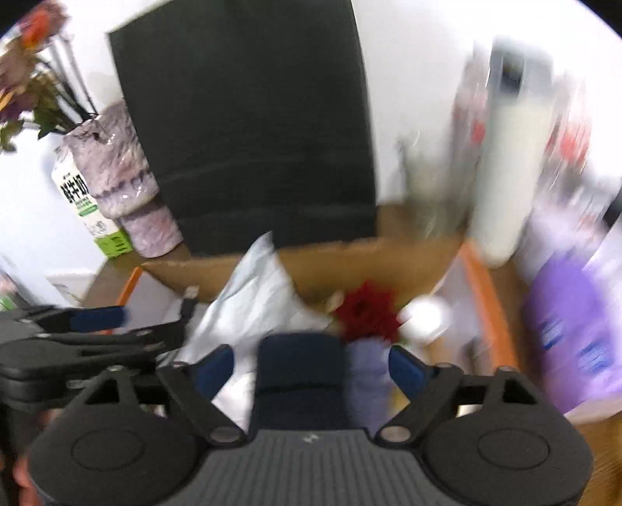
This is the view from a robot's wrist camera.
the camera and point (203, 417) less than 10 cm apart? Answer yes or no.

Yes.

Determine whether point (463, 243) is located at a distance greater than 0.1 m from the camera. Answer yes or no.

Yes.

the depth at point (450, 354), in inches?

Point (450, 354) is at a depth of 8.7 in.

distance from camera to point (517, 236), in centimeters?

The distance from the camera to point (517, 236) is 25.9 cm.

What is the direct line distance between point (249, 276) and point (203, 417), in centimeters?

The straight-line distance between point (249, 276) and point (203, 417) is 16.1 cm.

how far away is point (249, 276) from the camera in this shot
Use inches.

Seen from the camera, point (249, 276) lies at a depth of 8.5 in.

